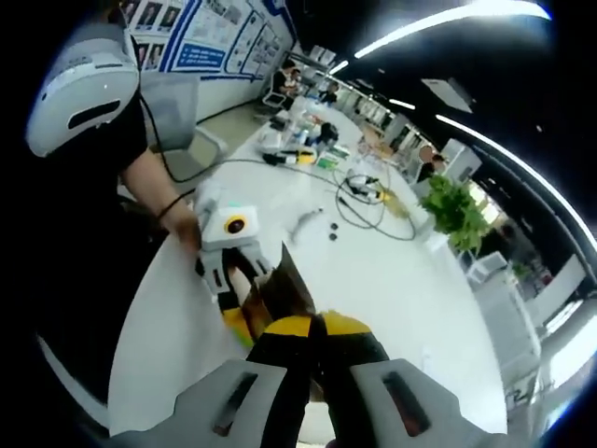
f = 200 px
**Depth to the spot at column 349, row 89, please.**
approximately 4.41 m

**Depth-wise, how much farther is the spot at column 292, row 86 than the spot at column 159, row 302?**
approximately 2.69 m

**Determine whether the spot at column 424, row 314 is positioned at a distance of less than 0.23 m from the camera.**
no

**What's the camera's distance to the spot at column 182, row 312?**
approximately 0.22 m

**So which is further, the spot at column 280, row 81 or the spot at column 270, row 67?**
the spot at column 270, row 67

